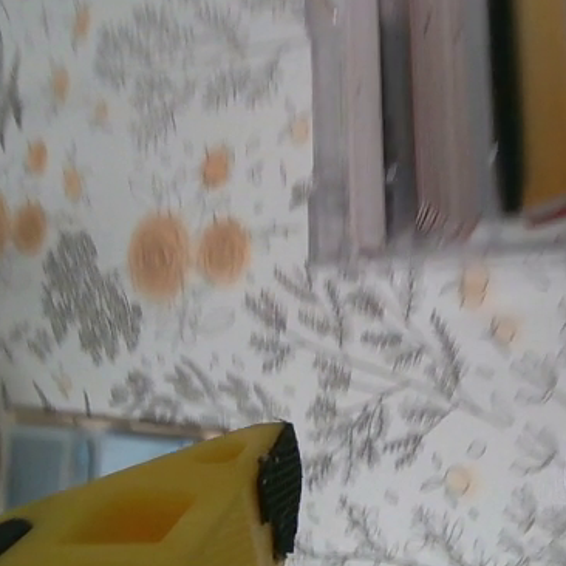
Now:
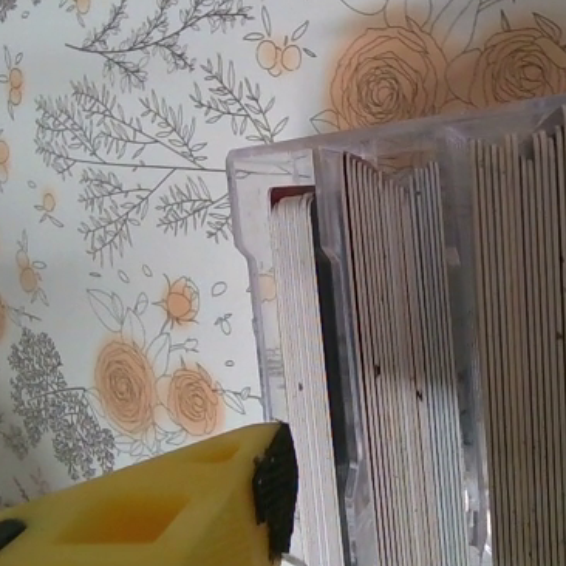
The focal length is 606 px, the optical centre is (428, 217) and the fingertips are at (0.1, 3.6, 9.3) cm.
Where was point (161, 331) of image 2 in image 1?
[196, 197]
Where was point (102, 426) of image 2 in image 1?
[131, 301]
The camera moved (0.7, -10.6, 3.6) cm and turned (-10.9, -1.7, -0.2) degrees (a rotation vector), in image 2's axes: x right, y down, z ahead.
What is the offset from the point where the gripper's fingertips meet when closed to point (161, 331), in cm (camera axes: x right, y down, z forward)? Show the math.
In image 1: (196, 197)
Lens distortion: small
Corrected for the turn = (196, 197) rotated by (10.9, 1.7, 0.2) degrees = (211, 79)
Disparity in y = 79 - 331 = -252 px
Pixels from centre = 79 - 217 = -138 px
Depth = (focal length * move down - pixels from centre * move ahead) / disparity = (606 * (-10.6) - (-138) * 3.6) / (-252) = (-6423.6 - (-496.8)) / (-252) = -5926.8 / (-252) = 23.5 cm
Right of the camera = (x - centre x) * depth / focal length = (161 - 428) * 23.5 / 606 = -10.4 cm
Down from the camera = (y - centre y) * depth / focal length = (331 - 217) * 23.5 / 606 = 4.4 cm
Offset = (right, down, depth) - fingertips = (-10.4, 4.4, 23.5) - (0.1, 3.6, 9.3) = (-10.5, 0.8, 14.2) cm
Between the fingers? no
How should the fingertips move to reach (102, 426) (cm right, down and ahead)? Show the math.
In image 1: (131, 301)
Lens distortion: small
Corrected for the turn = (131, 301) rotated by (10.9, 1.7, 0.2) degrees = (155, 184)
Disparity in y = 184 - 426 = -242 px
Pixels from centre = 184 - 217 = -33 px
Depth = (focal length * move down - pixels from centre * move ahead) / disparity = (606 * (-10.6) - (-33) * 3.6) / (-242) = (-6423.6 - (-118.8)) / (-242) = -6304.8 / (-242) = 26.1 cm
Right of the camera: about -14.2 cm
Down from the camera: about 9.1 cm
Offset = (right, down, depth) - fingertips = (-14.2, 9.1, 26.1) - (0.1, 3.6, 9.3) = (-14.3, 5.5, 16.8) cm
Between the fingers? no
